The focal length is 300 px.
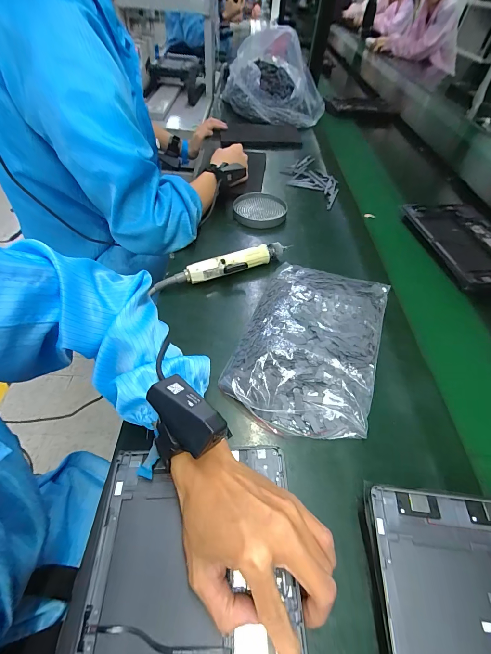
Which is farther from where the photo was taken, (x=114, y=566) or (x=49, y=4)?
(x=49, y=4)

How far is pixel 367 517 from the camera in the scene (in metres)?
0.273

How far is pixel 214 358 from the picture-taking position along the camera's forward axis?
1.299 ft

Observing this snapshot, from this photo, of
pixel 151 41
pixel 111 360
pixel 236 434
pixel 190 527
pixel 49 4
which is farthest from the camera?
pixel 151 41

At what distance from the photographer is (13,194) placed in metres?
0.562

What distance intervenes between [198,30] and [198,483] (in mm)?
2318

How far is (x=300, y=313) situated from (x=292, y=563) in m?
0.297

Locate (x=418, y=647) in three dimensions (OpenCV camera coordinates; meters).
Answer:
(0.129, 0.240, 0.218)

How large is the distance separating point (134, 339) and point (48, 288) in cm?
8.3

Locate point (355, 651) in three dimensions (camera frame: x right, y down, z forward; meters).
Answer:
(0.089, 0.262, 0.236)

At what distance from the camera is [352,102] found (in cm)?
119.6

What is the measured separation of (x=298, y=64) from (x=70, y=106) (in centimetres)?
91.0

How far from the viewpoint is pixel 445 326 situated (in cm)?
51.1

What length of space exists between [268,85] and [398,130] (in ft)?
1.610

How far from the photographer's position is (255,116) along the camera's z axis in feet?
3.363

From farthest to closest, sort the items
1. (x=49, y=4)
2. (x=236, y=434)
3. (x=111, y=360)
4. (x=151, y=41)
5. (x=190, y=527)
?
(x=151, y=41) > (x=49, y=4) > (x=236, y=434) > (x=111, y=360) > (x=190, y=527)

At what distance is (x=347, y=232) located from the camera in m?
0.629

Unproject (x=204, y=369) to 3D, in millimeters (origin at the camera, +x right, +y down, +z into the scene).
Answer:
(-42, 45, 309)

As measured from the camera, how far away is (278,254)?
54.1cm

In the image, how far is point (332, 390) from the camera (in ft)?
1.182

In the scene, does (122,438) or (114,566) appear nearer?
(114,566)

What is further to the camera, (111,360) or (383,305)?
(383,305)
